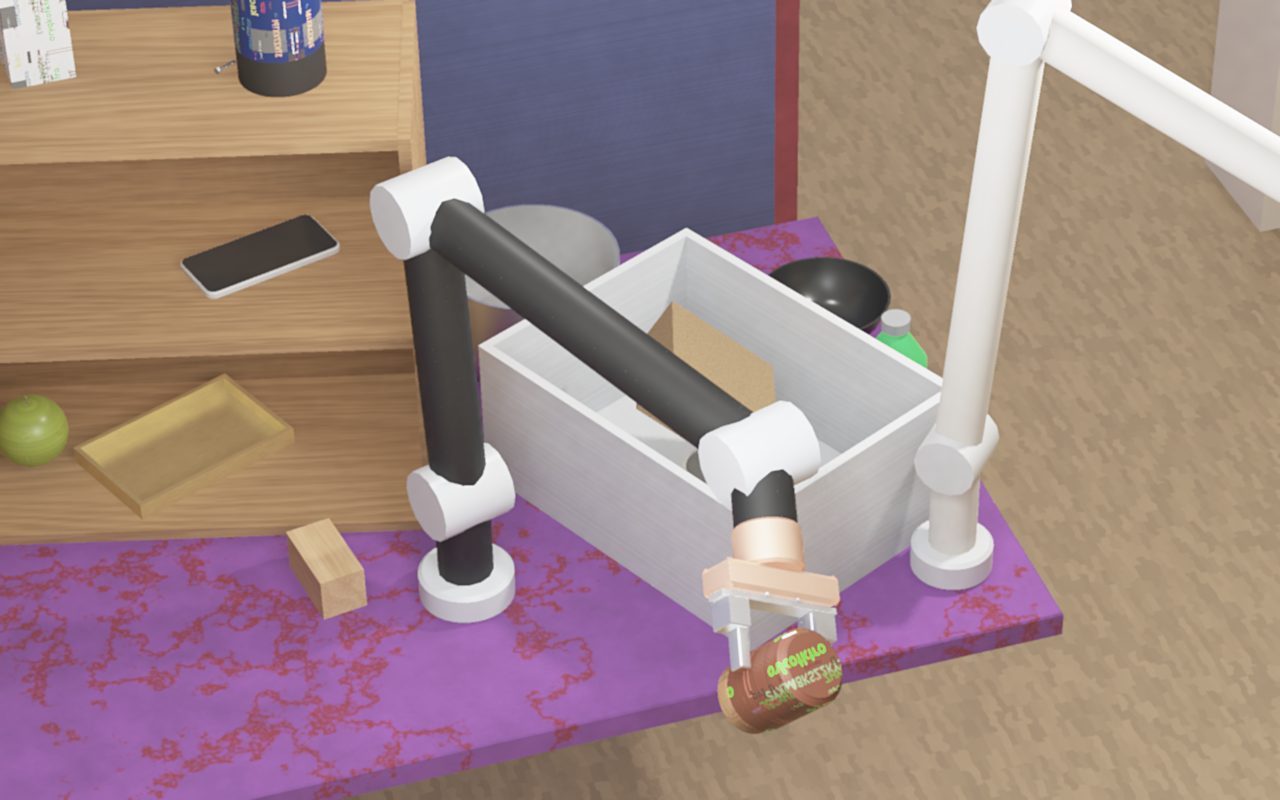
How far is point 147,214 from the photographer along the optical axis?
3606 mm

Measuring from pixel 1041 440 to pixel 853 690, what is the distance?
0.605 m

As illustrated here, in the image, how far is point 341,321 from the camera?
135.85 inches

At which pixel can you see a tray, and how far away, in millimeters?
(183, 446), 3673 millimeters

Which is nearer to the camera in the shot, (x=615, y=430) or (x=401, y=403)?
(x=615, y=430)

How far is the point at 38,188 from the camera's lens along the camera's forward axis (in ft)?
11.823

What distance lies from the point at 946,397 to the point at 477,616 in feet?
1.719

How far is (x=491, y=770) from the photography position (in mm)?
4450

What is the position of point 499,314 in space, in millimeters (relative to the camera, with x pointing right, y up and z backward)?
(-152, 93, -3699)

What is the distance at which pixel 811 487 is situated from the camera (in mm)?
3365

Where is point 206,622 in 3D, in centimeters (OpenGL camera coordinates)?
(-44.0, -22.6, -347.2)

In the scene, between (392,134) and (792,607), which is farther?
(392,134)

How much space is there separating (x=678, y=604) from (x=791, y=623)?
119 millimetres

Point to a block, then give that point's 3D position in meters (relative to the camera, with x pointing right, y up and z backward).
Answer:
(326,568), at (-0.318, -0.171, -3.461)

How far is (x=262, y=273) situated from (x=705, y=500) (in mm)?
527

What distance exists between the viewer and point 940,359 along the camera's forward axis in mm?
5125

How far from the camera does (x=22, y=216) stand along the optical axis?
360.8 cm

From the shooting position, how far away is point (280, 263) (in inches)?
138.49

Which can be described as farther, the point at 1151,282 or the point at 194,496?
the point at 1151,282
